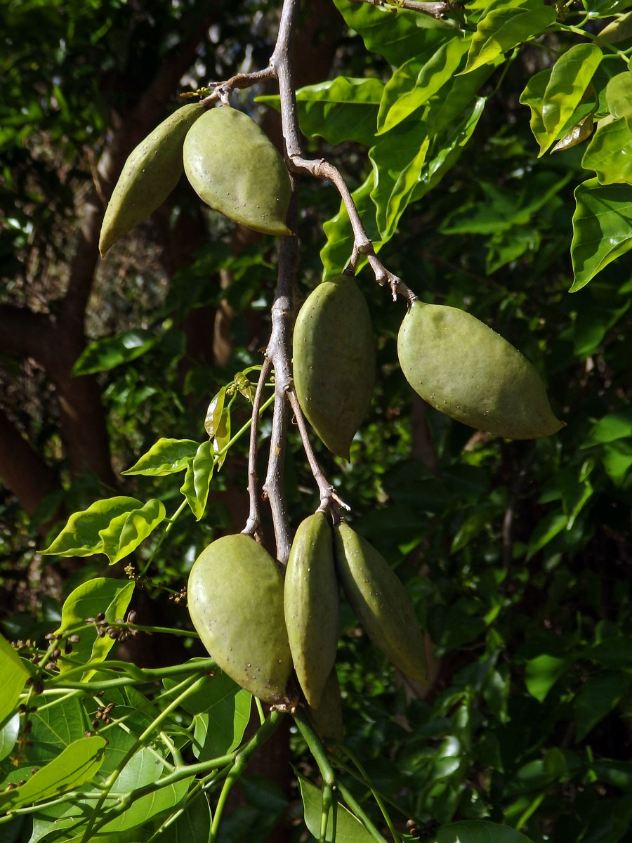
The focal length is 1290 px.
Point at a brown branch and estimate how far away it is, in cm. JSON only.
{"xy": [316, 469], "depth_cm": 48.2}
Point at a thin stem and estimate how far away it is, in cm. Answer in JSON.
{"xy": [253, 455], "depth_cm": 51.0}
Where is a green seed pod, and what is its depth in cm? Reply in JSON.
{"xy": [312, 605], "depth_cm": 45.2}
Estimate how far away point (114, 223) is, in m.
0.534
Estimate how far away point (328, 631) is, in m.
0.457
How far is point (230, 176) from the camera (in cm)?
48.8
